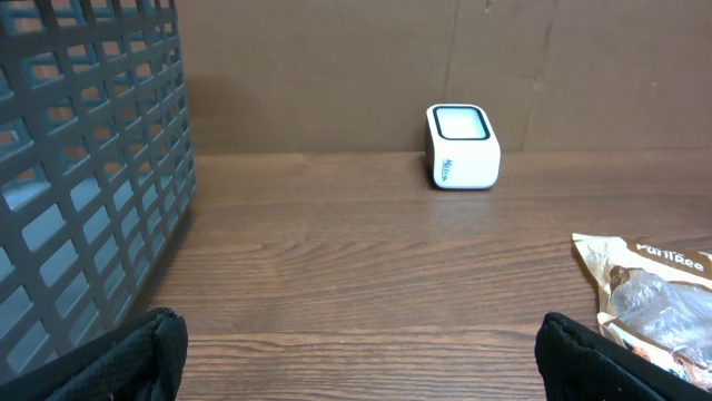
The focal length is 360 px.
How much further along its pointing direction must the tool tip go to reach the level of the snack bag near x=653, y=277?
[A] 36.1 cm [B] 16.6 cm
B
Looking at this frame, should the TCP go left to align with the snack bag?
[A] Yes [B] No
B
